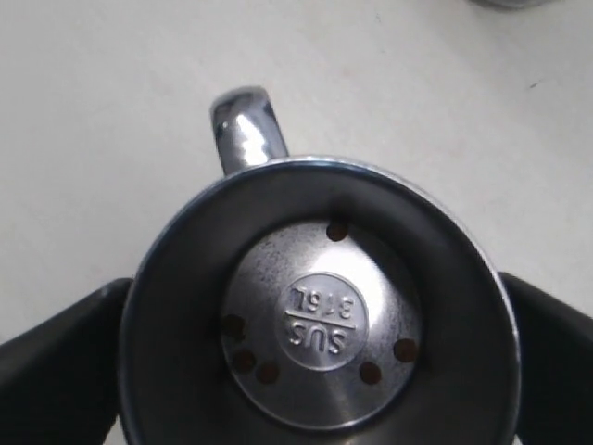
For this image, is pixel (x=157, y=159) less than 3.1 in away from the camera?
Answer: no
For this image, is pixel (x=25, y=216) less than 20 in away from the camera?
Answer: yes
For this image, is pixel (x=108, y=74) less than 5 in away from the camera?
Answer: no
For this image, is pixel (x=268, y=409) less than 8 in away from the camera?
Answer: yes
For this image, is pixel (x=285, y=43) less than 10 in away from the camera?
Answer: yes
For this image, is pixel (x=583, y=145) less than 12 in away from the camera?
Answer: yes
